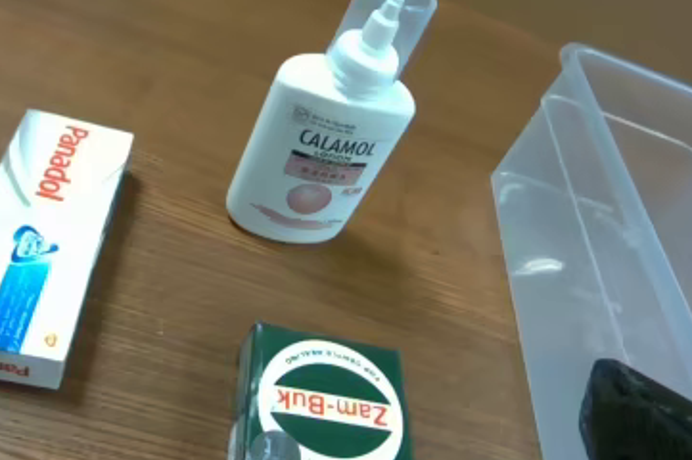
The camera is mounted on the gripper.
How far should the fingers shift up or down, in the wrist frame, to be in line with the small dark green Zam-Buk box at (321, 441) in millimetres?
109 down
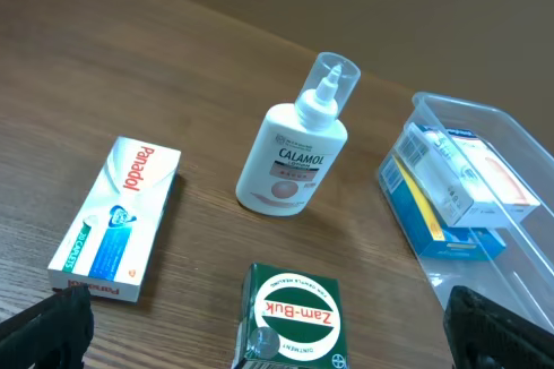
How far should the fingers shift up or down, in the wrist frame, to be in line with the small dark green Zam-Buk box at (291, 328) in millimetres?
107 down
